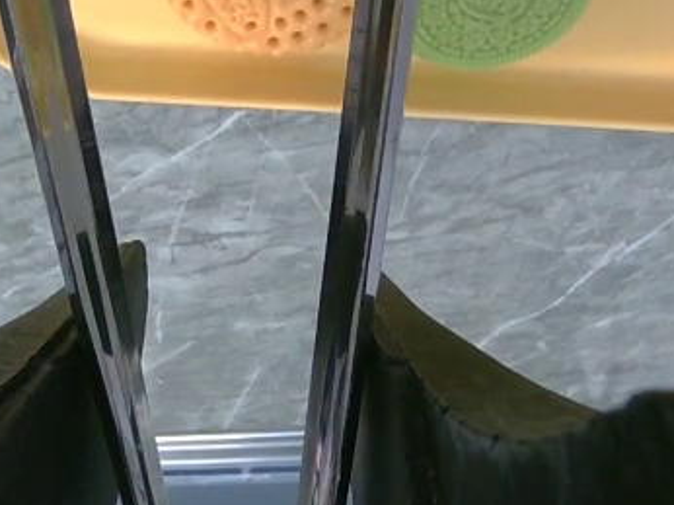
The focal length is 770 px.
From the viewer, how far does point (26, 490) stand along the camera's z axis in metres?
0.08

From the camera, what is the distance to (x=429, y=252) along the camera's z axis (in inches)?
11.01

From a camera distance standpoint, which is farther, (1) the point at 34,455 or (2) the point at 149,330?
(2) the point at 149,330

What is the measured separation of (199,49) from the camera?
0.18 m

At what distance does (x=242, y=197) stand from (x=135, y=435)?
14.1 cm

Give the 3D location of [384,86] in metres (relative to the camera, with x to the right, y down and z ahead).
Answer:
(0.005, -0.019, 0.086)

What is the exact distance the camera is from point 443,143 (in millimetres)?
226

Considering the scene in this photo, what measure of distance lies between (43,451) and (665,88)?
0.18m

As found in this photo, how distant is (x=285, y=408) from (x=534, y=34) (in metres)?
0.28

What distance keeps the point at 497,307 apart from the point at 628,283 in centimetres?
4.9

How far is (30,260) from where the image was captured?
0.28 m

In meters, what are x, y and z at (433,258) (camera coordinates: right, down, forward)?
(0.034, 0.002, 0.284)

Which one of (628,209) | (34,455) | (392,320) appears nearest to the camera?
(34,455)

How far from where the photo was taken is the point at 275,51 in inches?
6.70

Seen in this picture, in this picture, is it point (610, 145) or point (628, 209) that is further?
point (628, 209)

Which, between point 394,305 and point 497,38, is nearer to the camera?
point 394,305

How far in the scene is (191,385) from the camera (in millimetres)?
384

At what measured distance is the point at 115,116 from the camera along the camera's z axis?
20.8 centimetres

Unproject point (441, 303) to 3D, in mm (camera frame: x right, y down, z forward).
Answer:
(41, 19, 314)

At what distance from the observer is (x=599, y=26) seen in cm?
18.4

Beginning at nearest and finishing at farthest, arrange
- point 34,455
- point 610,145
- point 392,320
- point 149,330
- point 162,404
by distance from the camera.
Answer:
point 34,455, point 392,320, point 610,145, point 149,330, point 162,404

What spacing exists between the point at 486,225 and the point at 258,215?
0.08 metres
